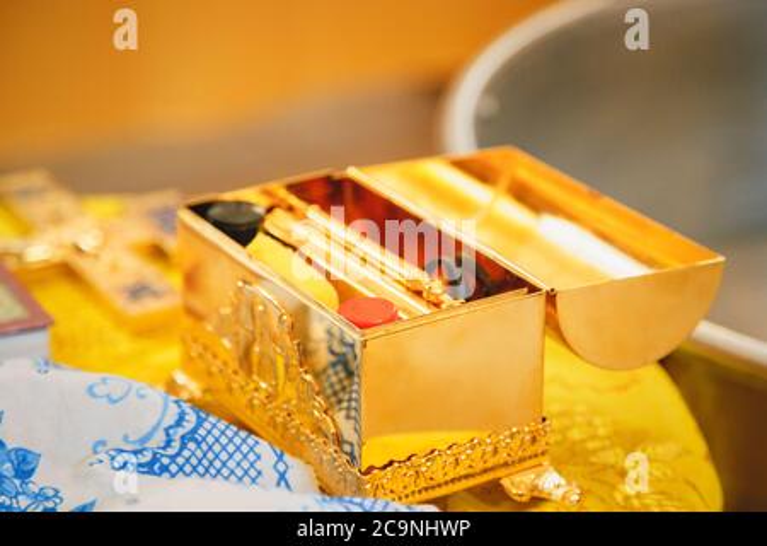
distance from camera to the gold metal container?
73.0 cm
Looking at this photo, what's the depth of the point at (464, 432)?
75.2 cm
Report the depth value at the point at (517, 355).
75.1 cm
What's the distance from my viewpoint to the open golden box lid?
80.6 cm
I'd like the distance from the camera to the point at (592, 321).
76.1 cm
